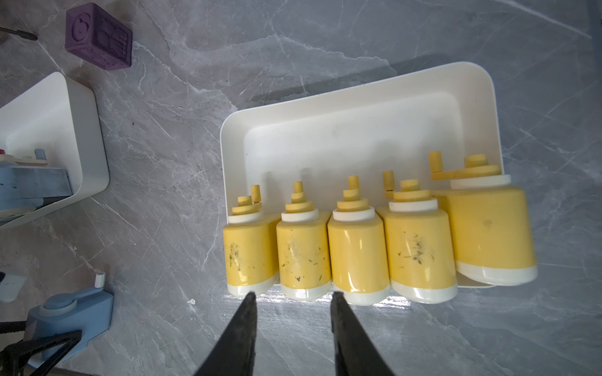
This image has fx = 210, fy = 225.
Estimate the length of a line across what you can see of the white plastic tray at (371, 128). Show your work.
Actual span ≈ 27.1 cm
Opposite edges: (224, 177), (497, 116)
Apparent span = √((497 − 224)² + (177 − 116)²) = 280 px
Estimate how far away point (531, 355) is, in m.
0.204
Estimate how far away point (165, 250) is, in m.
0.321
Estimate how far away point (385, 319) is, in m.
0.239
